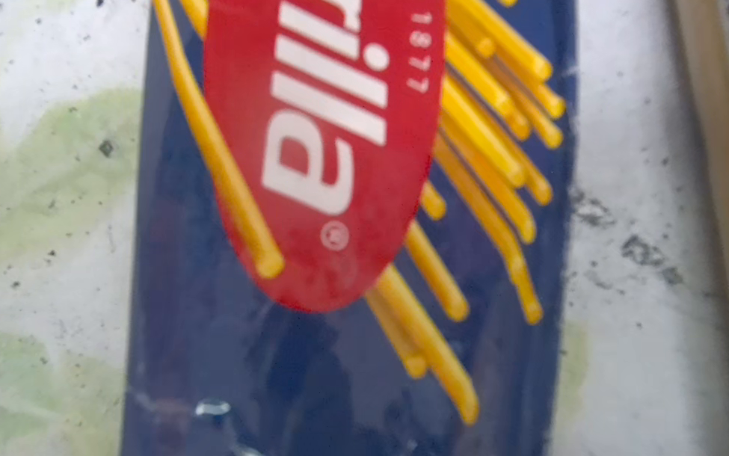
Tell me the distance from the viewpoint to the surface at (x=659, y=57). I'd estimate 4.3 inches.
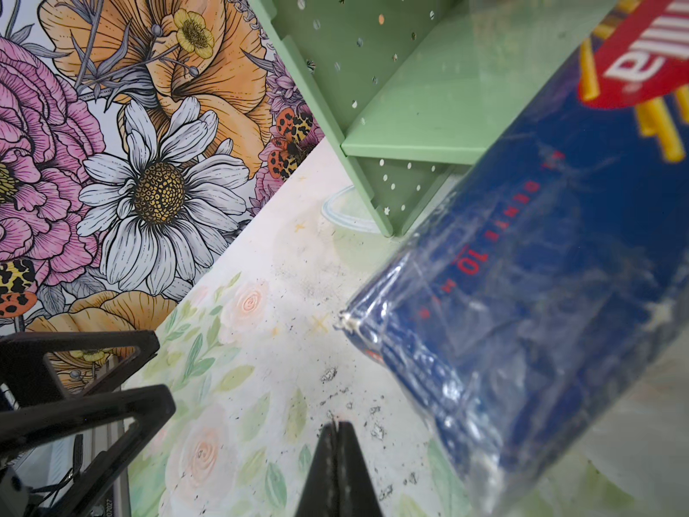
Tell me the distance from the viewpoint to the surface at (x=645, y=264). I'd estimate 2.6 inches.
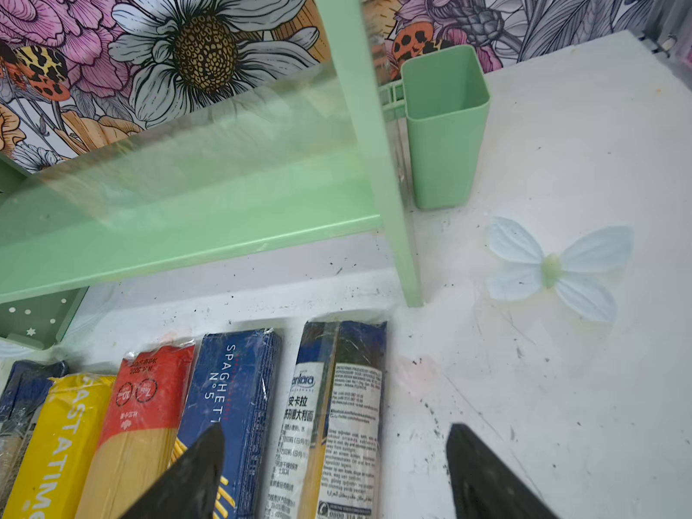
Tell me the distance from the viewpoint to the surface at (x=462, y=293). I'd estimate 10.0 inches.
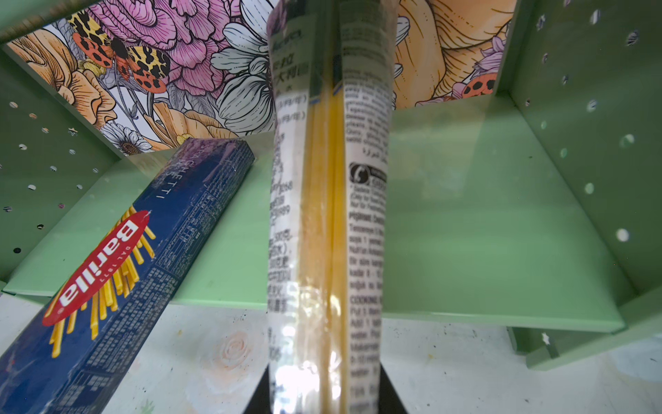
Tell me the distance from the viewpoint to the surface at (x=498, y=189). I'd estimate 6.2 inches.
